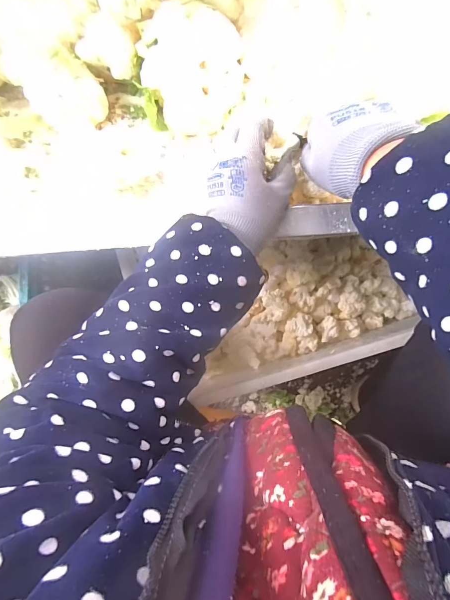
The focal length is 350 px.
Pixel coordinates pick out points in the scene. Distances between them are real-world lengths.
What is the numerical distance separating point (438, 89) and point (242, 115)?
21.0cm

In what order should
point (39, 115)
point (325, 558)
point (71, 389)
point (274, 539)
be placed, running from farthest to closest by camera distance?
point (39, 115) → point (71, 389) → point (274, 539) → point (325, 558)

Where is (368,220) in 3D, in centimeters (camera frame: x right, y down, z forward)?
(9.6, -5.2, 23.2)

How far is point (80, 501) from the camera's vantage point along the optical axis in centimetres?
19.1

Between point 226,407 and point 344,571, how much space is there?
648mm

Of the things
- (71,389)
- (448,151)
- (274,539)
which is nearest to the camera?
(274,539)

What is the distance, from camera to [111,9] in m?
0.366

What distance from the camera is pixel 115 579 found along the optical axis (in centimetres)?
13.9

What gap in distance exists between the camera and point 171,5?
0.347 meters

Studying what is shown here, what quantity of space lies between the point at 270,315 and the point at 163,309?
33.9cm

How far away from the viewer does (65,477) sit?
19.9 cm

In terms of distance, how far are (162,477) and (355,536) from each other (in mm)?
115

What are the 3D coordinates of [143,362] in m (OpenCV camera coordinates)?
(-0.059, 0.046, 0.256)

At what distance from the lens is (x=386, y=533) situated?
0.473 ft

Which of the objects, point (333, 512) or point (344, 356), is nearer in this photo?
point (333, 512)

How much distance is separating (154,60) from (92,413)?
0.373m

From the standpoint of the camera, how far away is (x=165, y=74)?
38.9cm

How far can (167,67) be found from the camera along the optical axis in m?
0.384

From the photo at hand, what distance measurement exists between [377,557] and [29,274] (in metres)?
0.557

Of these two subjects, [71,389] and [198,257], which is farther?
[198,257]

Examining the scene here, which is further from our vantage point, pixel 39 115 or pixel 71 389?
pixel 39 115

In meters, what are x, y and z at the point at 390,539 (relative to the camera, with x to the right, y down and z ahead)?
(0.068, 0.098, 0.141)

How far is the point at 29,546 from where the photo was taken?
162 millimetres
